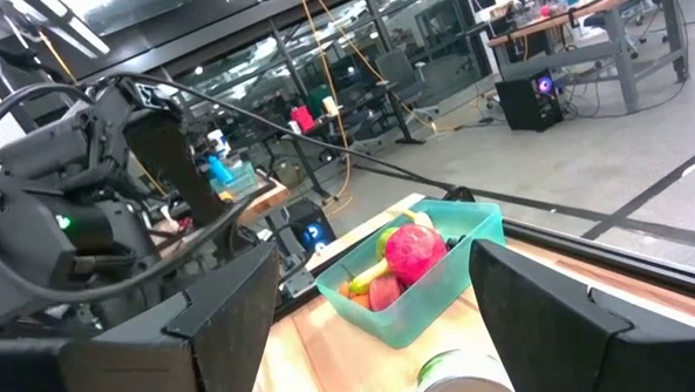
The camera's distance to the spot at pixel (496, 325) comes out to 0.1 metres.
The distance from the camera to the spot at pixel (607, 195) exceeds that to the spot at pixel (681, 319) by 1.7 metres.
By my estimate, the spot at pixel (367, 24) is 4.7 metres from the camera.
